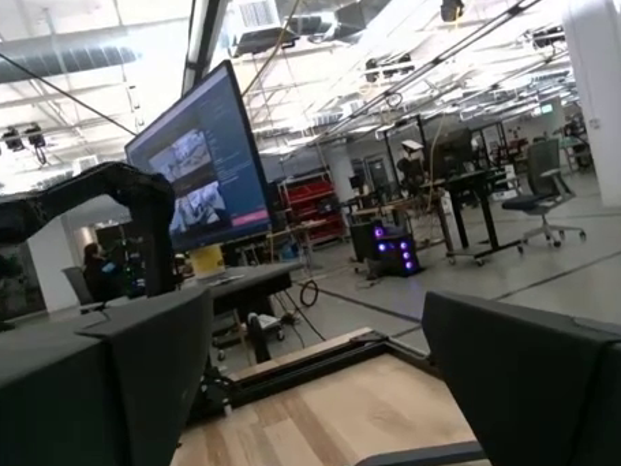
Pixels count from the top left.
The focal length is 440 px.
**Question:** Check the photo: how much farther is the spot at pixel (545, 204) than the spot at pixel (213, 422)? Tell me briefly.
**Answer:** About 4.4 meters.

**Question:** how far away is the spot at pixel (4, 178) from the spot at pixel (182, 215)
Tell me briefly.
**Answer:** Close to 4.3 meters.

**Question:** At what distance from the camera does the spot at pixel (109, 151) appear? Tell me briefly.
**Answer:** Close to 4.8 meters.

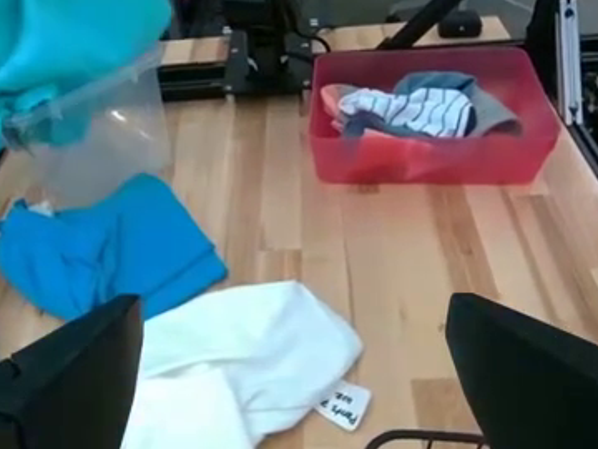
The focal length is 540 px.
**Question:** how far away is the spot at pixel (95, 396) from the spot at pixel (417, 207)
Tell me briefly.
**Answer:** Close to 0.5 meters.

**Question:** At what distance from the camera does the spot at pixel (507, 448) appear? Tell me briefly.
**Answer:** Close to 0.1 meters.

